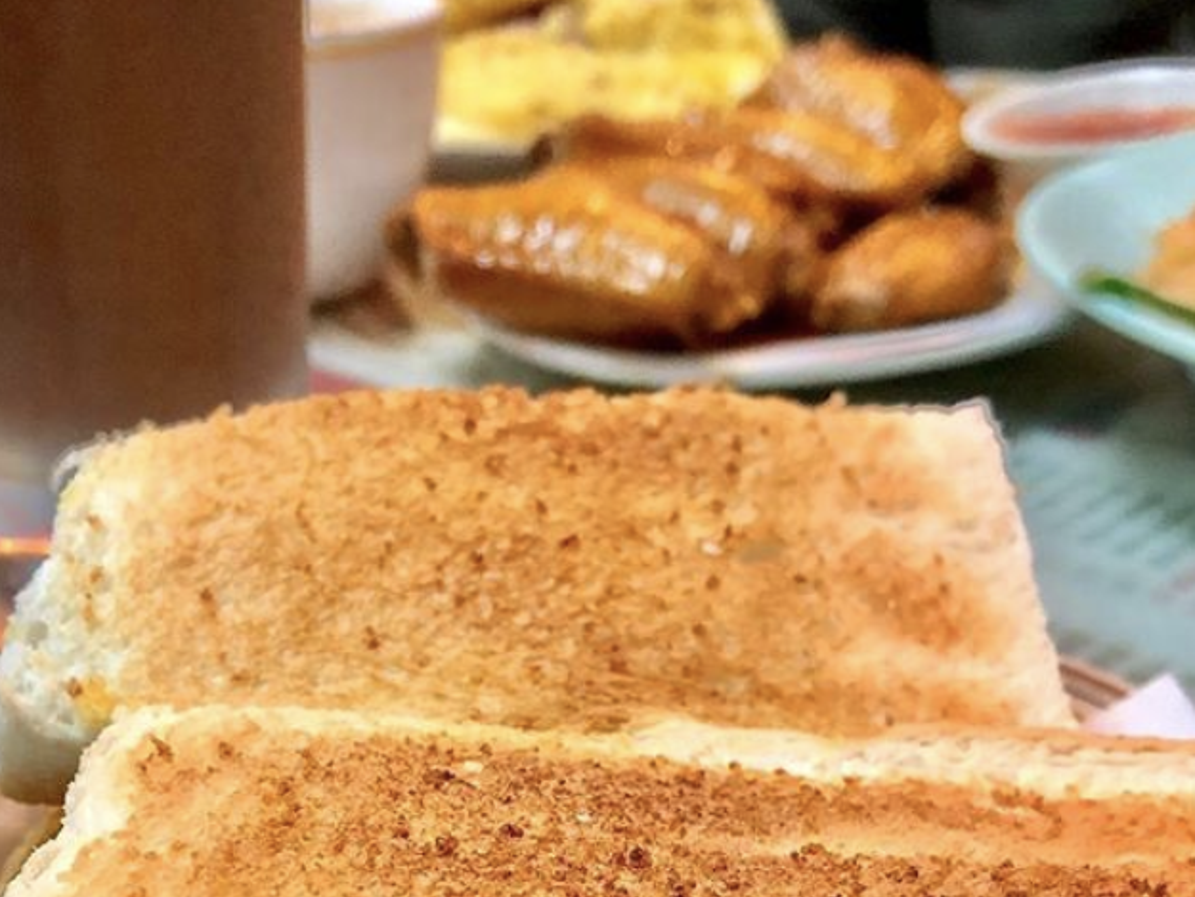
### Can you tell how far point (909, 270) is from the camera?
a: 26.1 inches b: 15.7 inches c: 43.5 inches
b: 15.7 inches

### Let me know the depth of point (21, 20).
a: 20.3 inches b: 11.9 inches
b: 11.9 inches

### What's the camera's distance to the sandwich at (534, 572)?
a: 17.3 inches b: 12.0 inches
b: 12.0 inches

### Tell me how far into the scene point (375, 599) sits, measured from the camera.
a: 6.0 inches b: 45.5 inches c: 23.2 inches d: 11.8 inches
d: 11.8 inches

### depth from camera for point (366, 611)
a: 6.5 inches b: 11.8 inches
b: 11.8 inches

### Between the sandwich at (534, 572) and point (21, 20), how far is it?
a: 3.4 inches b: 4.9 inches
a: 3.4 inches

